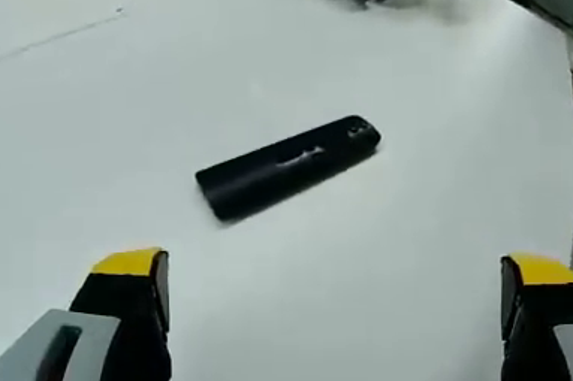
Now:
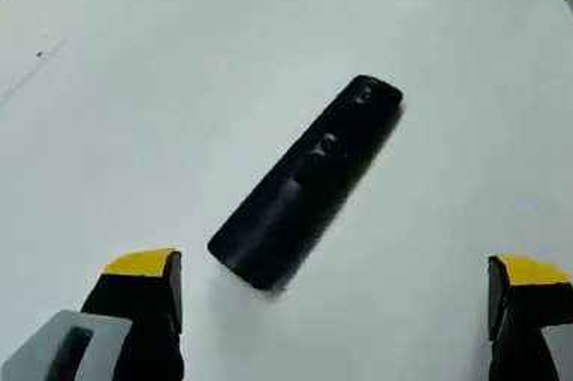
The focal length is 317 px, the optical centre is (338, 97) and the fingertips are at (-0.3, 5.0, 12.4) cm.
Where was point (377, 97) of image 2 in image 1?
[363, 135]
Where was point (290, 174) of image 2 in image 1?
[276, 157]
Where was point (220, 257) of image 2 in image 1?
[203, 186]
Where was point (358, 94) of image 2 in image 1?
[349, 128]
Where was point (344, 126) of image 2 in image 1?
[329, 145]
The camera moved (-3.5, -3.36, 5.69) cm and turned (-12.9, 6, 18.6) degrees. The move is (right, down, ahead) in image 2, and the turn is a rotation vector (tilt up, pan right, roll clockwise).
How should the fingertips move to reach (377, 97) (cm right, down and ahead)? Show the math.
In image 1: (363, 135)
Lens distortion: small
Corrected for the turn = (363, 135) rotated by (12.9, -6, -18.6) degrees = (329, 60)
Disparity in x = 329 - 377 = -48 px
Pixels from centre = 329 - 338 = -9 px
Depth = (focal length * move right - pixels from centre * move ahead) / disparity = (317 * (-3.5) - (-9) * 5.69) / (-48) = (-1109.5 - (-51.21)) / (-48) = -1058.29 / (-48) = 22.0 cm
Right of the camera = (x - centre x) * depth / focal length = (377 - 338) * 22.0 / 317 = 2.7 cm
Down from the camera = (y - centre y) * depth / focal length = (97 - 97) * 22.0 / 317 = 0.0 cm
From the fingertips = (right, down, depth) - fingertips = (2.7, 0.0, 22.0) - (-0.3, 5.0, 12.4) = (3.0, -5.0, 9.6) cm
Between the fingers? no
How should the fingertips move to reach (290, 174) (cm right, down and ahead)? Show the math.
In image 1: (276, 157)
Lens distortion: small
Corrected for the turn = (276, 157) rotated by (12.9, -6, -18.6) degrees = (254, 109)
Disparity in y = 109 - 174 = -65 px
Pixels from centre = 109 - 97 = 12 px
Depth = (focal length * move down - pixels from centre * move ahead) / disparity = (317 * (-3.36) - 12 * 5.69) / (-65) = (-1065.12 - 68.28) / (-65) = -1133.4 / (-65) = 17.4 cm
Right of the camera ≈ -2.7 cm
Down from the camera ≈ 4.4 cm
From the fingertips = (right, down, depth) - fingertips = (-2.7, 4.4, 17.4) - (-0.3, 5.0, 12.4) = (-2.4, -0.6, 5.0) cm
Between the fingers? no
